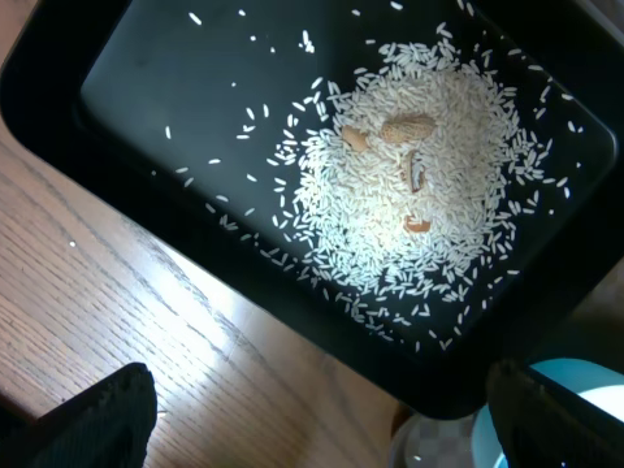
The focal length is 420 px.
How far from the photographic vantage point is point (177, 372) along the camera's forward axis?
25.7 centimetres

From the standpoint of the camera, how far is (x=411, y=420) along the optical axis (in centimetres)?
25.8

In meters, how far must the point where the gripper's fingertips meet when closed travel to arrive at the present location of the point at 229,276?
0.119

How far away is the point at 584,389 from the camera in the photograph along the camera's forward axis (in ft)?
0.652

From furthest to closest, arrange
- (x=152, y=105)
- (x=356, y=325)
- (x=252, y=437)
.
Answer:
(x=252, y=437)
(x=356, y=325)
(x=152, y=105)

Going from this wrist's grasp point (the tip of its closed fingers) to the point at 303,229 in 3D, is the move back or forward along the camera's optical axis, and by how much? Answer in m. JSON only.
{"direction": "forward", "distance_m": 0.137}

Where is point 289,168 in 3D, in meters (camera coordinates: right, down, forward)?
(-0.012, -0.035, 0.224)

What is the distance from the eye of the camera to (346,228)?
0.231 m

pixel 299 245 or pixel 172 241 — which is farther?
pixel 299 245

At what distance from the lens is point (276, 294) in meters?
0.223

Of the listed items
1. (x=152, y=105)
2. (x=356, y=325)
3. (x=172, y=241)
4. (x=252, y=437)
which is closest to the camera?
(x=172, y=241)

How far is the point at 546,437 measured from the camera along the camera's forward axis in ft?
0.234

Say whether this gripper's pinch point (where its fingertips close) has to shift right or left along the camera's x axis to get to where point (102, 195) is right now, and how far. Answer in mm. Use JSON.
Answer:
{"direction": "left", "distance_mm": 95}

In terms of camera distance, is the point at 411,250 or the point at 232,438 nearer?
the point at 411,250

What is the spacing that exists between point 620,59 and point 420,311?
6.06 inches

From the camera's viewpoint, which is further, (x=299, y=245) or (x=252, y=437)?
(x=252, y=437)

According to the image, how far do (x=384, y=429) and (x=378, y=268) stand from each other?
0.110m

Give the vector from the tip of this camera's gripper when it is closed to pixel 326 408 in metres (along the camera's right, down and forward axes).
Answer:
(0.009, 0.076, 0.168)

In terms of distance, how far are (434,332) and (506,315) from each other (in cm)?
4.1

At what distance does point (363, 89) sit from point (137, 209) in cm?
12.6

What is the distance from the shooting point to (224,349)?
0.831 ft

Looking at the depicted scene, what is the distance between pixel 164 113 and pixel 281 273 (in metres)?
0.104

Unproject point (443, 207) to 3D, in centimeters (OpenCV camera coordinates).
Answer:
(6.9, -1.4, 22.1)

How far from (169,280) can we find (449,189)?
6.38 inches

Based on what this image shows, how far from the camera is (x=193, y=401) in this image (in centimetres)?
26.2

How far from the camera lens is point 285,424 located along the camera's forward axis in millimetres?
267

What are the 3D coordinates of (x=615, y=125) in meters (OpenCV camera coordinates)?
(0.158, -0.056, 0.214)
